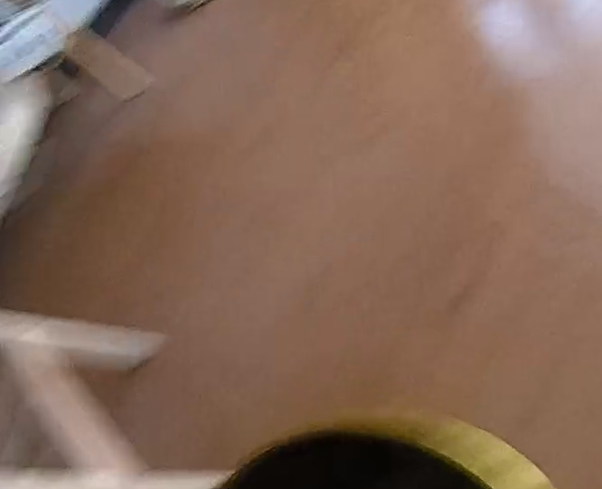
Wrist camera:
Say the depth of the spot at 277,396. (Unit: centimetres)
approx. 62.8 centimetres
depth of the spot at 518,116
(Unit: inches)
approx. 25.6 inches
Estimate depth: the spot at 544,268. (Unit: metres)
approx. 0.526 metres
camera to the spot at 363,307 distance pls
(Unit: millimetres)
approx. 622 millimetres
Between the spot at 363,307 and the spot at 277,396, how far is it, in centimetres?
approx. 14.4 centimetres
